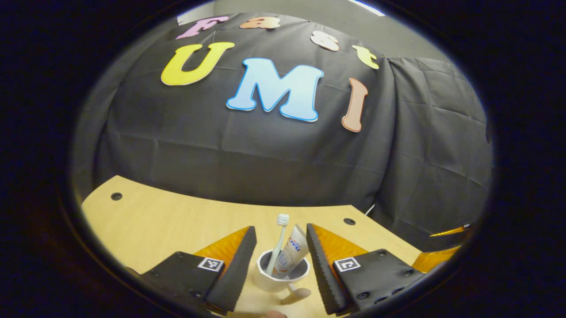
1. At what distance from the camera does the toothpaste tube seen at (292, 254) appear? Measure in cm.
about 16.2 centimetres
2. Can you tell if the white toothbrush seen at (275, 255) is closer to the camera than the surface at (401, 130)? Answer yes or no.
yes
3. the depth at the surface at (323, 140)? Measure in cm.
about 66.2 centimetres
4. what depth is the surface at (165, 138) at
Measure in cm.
about 47.1 centimetres
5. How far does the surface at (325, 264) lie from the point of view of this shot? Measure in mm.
about 67 millimetres
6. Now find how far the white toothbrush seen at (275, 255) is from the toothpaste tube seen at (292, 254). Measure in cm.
about 4.1 centimetres
